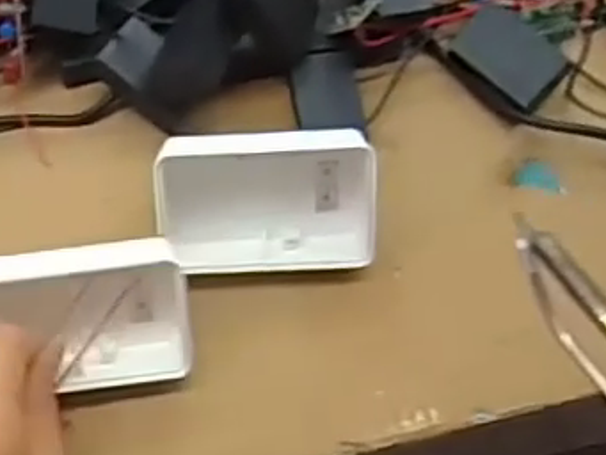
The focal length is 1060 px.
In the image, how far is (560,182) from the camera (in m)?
0.492

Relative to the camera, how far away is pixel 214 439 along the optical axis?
0.436m

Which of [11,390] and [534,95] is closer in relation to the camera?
[11,390]

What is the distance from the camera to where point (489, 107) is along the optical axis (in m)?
0.504

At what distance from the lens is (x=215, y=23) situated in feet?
1.526

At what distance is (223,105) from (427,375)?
0.528ft

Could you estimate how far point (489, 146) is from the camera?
492 millimetres

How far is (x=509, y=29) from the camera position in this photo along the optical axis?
503mm

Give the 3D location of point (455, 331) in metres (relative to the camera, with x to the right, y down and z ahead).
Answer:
(0.063, 0.044, 0.456)

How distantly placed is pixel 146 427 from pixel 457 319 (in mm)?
138

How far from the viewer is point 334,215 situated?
46.4 centimetres

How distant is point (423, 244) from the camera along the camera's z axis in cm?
47.2

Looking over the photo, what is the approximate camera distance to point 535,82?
0.495 meters

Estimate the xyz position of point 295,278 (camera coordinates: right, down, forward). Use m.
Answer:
(-0.004, 0.022, 0.469)

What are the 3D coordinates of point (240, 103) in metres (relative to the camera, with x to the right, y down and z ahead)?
(-0.030, -0.058, 0.507)

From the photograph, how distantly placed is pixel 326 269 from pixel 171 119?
106mm

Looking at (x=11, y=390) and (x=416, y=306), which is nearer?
(x=11, y=390)

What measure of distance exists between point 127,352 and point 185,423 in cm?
3.9

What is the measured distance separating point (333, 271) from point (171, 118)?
4.25 inches

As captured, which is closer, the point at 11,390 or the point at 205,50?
the point at 11,390
